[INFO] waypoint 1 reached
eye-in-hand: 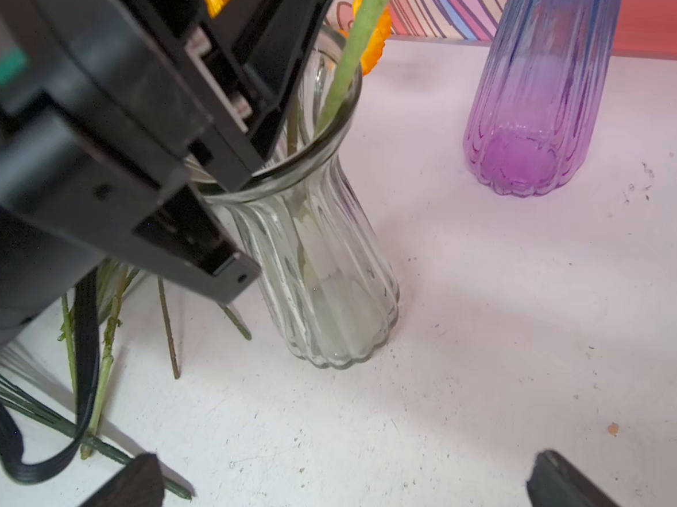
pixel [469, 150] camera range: 0.376 m
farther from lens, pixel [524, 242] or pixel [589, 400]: pixel [524, 242]
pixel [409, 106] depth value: 0.451 m
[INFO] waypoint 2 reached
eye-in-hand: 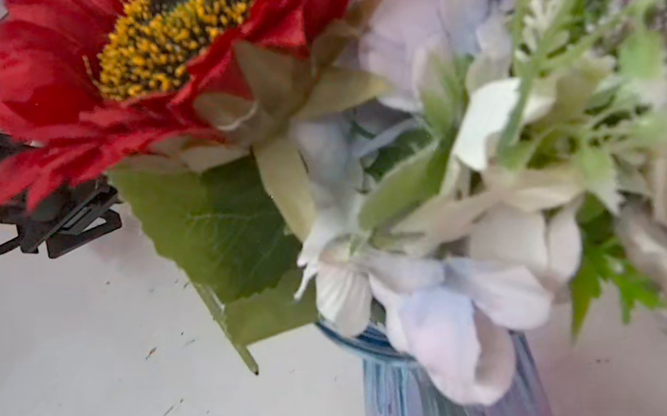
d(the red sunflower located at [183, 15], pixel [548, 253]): 0.079 m
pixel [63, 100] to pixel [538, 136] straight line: 0.090 m
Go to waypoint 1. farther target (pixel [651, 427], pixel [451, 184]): pixel [451, 184]
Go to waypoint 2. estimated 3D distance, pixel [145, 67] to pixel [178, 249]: 0.048 m
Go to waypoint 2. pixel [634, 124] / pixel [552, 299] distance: 0.032 m
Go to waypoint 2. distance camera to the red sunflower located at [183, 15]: 0.101 m
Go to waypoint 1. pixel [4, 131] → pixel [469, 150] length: 0.376 m
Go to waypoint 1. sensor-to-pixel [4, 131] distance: 0.052 m
